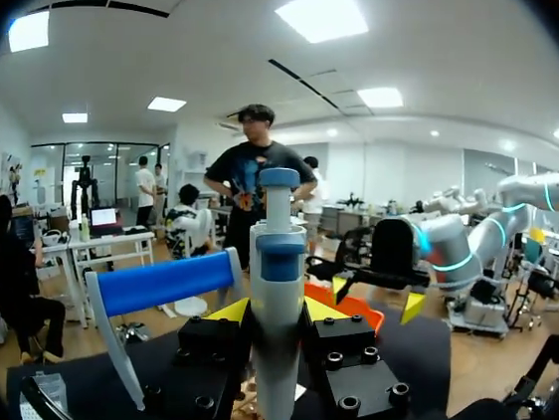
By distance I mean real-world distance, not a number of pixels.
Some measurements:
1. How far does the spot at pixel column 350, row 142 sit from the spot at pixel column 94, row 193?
5.63 m
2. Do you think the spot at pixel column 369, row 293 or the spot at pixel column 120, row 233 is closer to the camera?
the spot at pixel column 120, row 233
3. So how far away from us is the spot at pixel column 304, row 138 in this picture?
5.51 m
